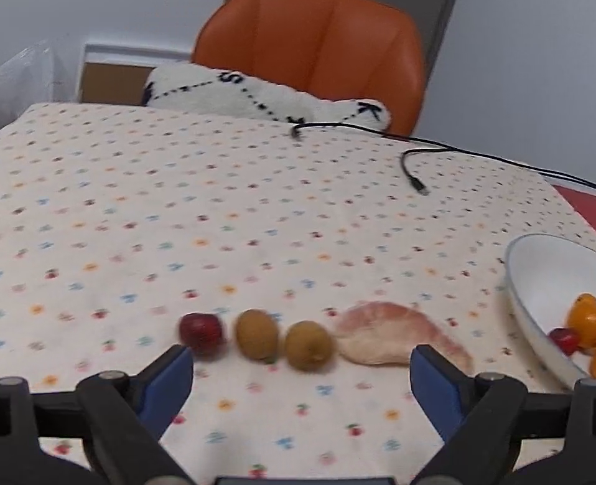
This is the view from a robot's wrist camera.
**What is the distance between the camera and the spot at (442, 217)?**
The camera is 43.2 cm from the spot at (442, 217).

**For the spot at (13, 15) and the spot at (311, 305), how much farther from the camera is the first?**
100.2 cm farther.

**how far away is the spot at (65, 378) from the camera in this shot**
19.8 cm, roughly.

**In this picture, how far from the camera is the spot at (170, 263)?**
Roughly 28.9 cm.

